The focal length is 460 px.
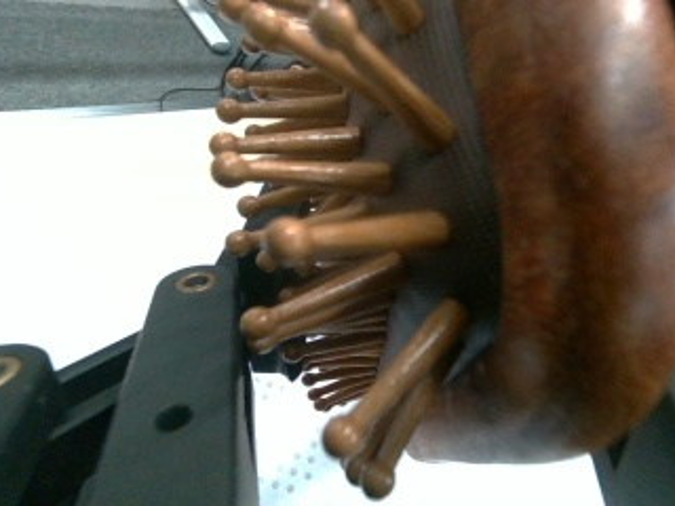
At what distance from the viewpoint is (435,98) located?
2.57 inches

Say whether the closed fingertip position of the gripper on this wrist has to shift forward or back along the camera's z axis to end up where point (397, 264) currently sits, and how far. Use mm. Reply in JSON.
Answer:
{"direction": "back", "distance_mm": 31}

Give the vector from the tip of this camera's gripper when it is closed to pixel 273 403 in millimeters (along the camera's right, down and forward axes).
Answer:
(-47, 87, 146)

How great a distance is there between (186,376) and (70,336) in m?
0.207

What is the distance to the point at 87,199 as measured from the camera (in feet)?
0.986

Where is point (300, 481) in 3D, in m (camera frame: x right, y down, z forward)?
(-0.018, 0.117, 0.234)

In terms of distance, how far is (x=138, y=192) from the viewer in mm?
319

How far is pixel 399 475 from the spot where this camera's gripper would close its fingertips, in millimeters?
210

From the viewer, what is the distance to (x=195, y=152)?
36.4 centimetres

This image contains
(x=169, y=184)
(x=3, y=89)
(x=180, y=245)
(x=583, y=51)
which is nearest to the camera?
(x=583, y=51)

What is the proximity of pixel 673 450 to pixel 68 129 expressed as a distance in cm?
37.0

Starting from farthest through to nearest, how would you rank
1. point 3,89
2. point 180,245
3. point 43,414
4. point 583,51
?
point 3,89 → point 180,245 → point 43,414 → point 583,51

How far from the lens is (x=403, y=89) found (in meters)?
0.064

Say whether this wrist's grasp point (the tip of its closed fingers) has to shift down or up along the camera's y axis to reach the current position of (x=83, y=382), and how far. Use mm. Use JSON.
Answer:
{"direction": "down", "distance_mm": 26}

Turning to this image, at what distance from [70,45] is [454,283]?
4.753 ft

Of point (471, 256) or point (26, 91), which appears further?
point (26, 91)

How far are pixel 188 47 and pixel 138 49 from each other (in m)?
0.164

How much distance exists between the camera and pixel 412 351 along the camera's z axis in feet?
0.217

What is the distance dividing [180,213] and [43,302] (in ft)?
0.312

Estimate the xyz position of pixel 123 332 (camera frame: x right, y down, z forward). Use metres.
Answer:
(-0.112, 0.042, 0.248)

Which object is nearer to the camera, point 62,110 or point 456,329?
point 456,329

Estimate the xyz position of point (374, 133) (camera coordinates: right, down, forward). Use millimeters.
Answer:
(7, -21, 82)

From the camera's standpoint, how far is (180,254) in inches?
11.37

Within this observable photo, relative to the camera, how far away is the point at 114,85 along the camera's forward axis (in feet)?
3.961

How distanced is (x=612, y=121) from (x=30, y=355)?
0.270ft

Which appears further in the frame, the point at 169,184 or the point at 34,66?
the point at 34,66

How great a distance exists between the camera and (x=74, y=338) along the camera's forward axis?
236mm
